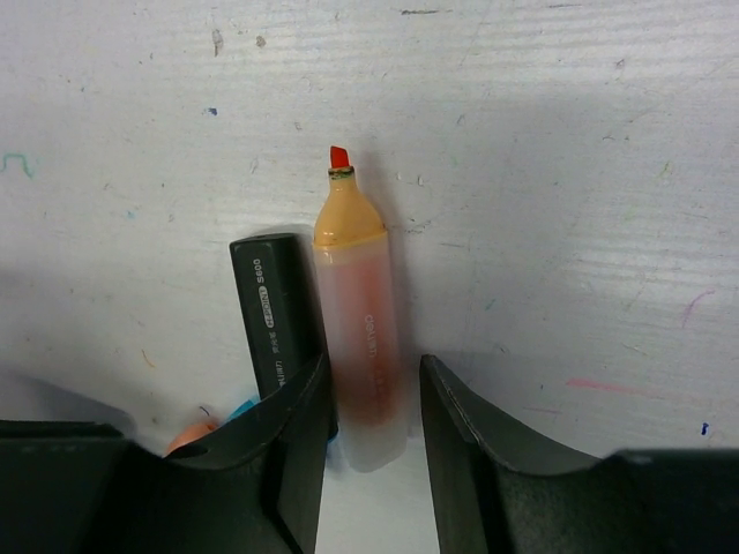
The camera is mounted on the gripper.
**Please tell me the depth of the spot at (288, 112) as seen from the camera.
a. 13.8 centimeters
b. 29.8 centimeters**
a

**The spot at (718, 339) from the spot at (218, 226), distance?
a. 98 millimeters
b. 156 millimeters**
b

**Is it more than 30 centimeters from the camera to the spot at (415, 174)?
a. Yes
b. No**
b

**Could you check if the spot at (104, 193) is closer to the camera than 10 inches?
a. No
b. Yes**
b

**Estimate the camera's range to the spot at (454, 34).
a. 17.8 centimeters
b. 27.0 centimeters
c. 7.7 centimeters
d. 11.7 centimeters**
d

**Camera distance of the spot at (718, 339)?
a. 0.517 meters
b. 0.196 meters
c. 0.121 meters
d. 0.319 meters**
c

